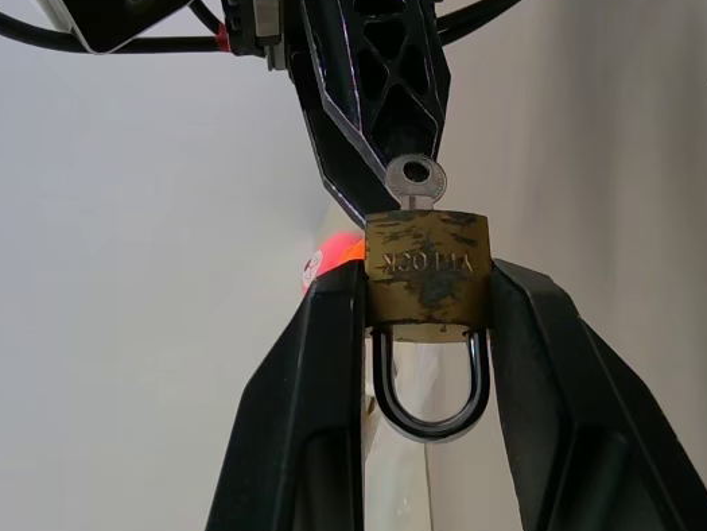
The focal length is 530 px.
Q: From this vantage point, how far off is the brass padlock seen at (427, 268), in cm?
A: 9.6 cm
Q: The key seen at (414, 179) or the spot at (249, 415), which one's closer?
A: the spot at (249, 415)
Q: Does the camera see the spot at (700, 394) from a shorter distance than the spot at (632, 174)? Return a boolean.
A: true
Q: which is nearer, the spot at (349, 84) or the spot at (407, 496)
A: the spot at (349, 84)
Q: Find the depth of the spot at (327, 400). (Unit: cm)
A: 6.6 cm
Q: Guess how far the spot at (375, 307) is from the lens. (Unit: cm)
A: 9.6 cm
